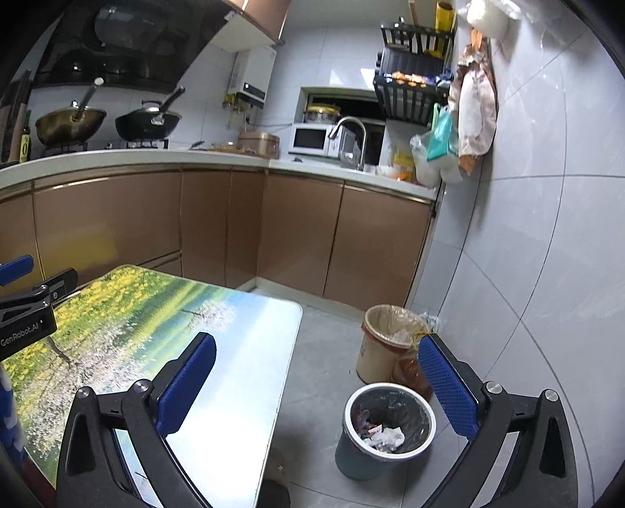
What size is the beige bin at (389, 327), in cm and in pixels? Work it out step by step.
True span ≈ 34.3 cm
Edges: (356, 372), (406, 309)
Apparent span = sqrt((406 - 356)^2 + (372 - 309)^2) = 80 px
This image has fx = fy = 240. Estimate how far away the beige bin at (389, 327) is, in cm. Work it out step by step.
Distance from the camera = focal length * true span / apparent span = 240 * 34.3 / 80 = 102.9 cm
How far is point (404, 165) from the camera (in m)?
1.428
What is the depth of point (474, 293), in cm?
64.9
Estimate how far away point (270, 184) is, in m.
1.295
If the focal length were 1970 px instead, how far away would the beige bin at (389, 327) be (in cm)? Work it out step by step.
Distance from the camera = focal length * true span / apparent span = 1970 * 34.3 / 80 = 844.6 cm
